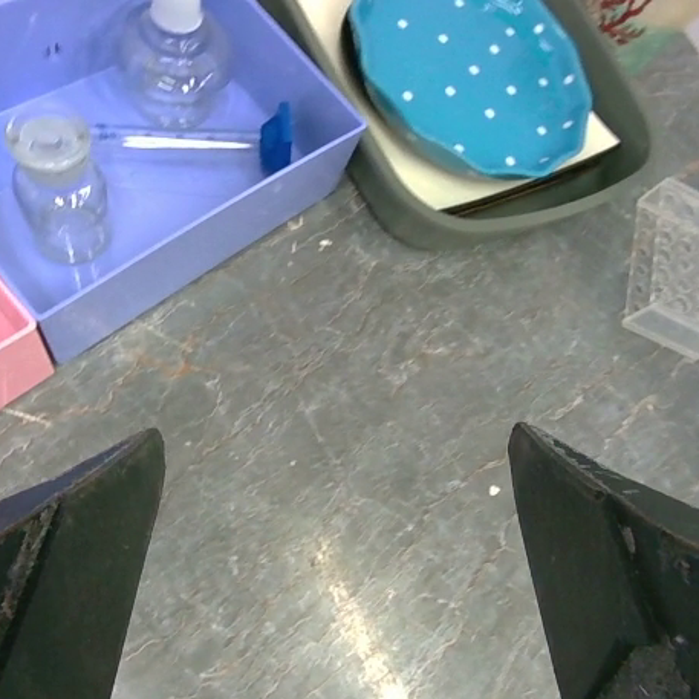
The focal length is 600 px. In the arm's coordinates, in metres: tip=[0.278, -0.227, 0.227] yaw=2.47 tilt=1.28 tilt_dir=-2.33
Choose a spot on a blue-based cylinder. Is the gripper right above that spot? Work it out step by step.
Blue-based cylinder: pixel (205, 141)
Spot straight below the gripper: (233, 539)
Offset right in the image: about -0.039 m
Offset up in the image: about 0.252 m
Image right, in the arm's axes = (cos(yaw), sin(yaw)) = (cos(2.47), sin(2.47)) = (-0.783, 0.622)
Image up, in the arm's axes = (-sin(yaw), cos(yaw)) = (-0.622, -0.783)
Move = offset right * image right + offset up * image up = -0.039 * (-0.783, 0.622) + 0.252 * (-0.622, -0.783) = (-0.126, -0.222) m
New position = tip + move = (0.278, -0.227) + (-0.126, -0.222) = (0.152, -0.449) m
Length of the move = sqrt((-0.126)^2 + (-0.222)^2) = 0.255 m
Lined up (within 0.02 m)? 0.255 >= 0.02, so no
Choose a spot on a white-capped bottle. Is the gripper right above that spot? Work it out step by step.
White-capped bottle: pixel (173, 55)
Spot straight below the gripper: (233, 539)
Offset right in the image: about -0.064 m
Offset up in the image: about 0.274 m
Image right, in the arm's axes = (cos(yaw), sin(yaw)) = (cos(2.47), sin(2.47)) = (-0.783, 0.622)
Image up, in the arm's axes = (-sin(yaw), cos(yaw)) = (-0.622, -0.783)
Move = offset right * image right + offset up * image up = -0.064 * (-0.783, 0.622) + 0.274 * (-0.622, -0.783) = (-0.120, -0.254) m
New position = tip + move = (0.278, -0.227) + (-0.120, -0.254) = (0.158, -0.481) m
Length of the move = sqrt((-0.120)^2 + (-0.254)^2) = 0.281 m
Lined up (within 0.02 m)? 0.281 >= 0.02, so no
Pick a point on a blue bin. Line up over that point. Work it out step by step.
Blue bin: pixel (198, 243)
Spot straight below the gripper: (233, 539)
Offset right in the image: about -0.037 m
Offset up in the image: about 0.153 m
Image right, in the arm's axes = (cos(yaw), sin(yaw)) = (cos(2.47), sin(2.47)) = (-0.783, 0.622)
Image up, in the arm's axes = (-sin(yaw), cos(yaw)) = (-0.622, -0.783)
Move = offset right * image right + offset up * image up = -0.037 * (-0.783, 0.622) + 0.153 * (-0.622, -0.783) = (-0.066, -0.143) m
New position = tip + move = (0.278, -0.227) + (-0.066, -0.143) = (0.212, -0.370) m
Length of the move = sqrt((-0.066)^2 + (-0.143)^2) = 0.157 m
Already lined up (within 0.02 m)? 0.157 >= 0.02, so no
